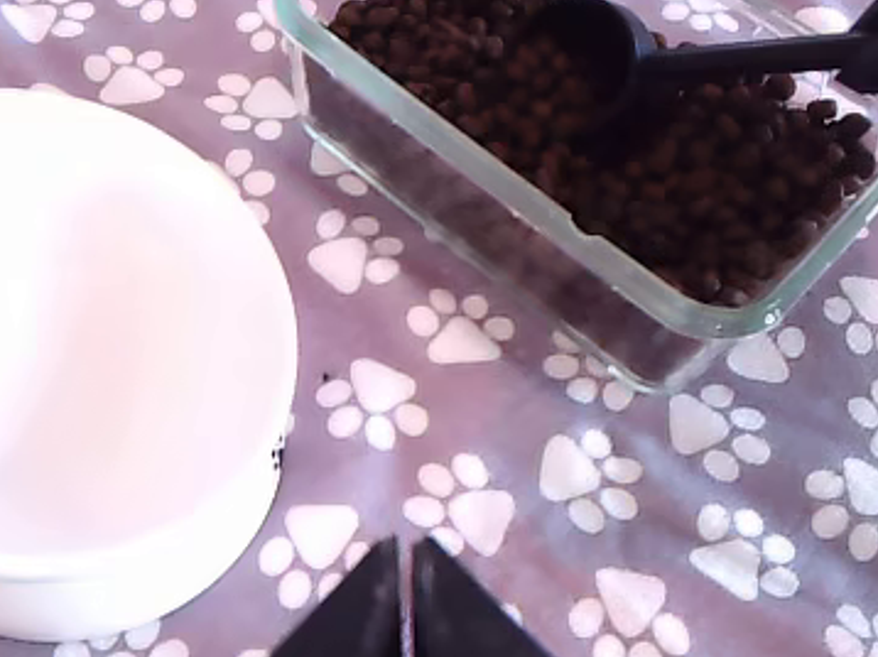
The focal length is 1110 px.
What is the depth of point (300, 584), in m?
0.312
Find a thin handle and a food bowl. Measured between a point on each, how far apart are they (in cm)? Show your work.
Thin handle: pixel (783, 55), depth ≈ 32.1 cm
Food bowl: pixel (11, 317), depth ≈ 30.1 cm
Gap in the image plane ≈ 23.0 cm
Depth gap = 32.1 - 30.1 = 2.0 cm
Distance = sqrt(gap in the image plane^2 + depth gap^2) = sqrt(23.0^2 + 2.0^2) = 23.1 cm
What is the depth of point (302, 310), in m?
0.358
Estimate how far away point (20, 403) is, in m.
0.291
